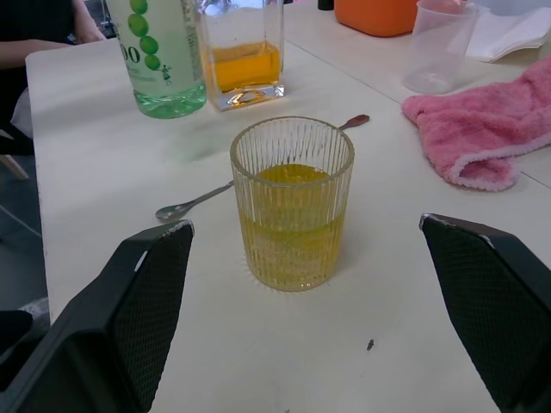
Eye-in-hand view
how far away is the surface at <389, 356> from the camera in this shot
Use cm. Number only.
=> 19.4
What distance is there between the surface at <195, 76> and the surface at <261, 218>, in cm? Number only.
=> 25.1
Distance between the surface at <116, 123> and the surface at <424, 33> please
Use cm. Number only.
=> 37.1
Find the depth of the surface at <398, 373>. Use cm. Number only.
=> 18.7
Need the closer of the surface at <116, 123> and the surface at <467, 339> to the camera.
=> surface at <467, 339>
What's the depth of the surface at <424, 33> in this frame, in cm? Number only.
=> 39.2
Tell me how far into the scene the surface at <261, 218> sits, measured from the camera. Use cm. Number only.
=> 19.1
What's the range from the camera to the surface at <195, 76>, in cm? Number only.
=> 37.6
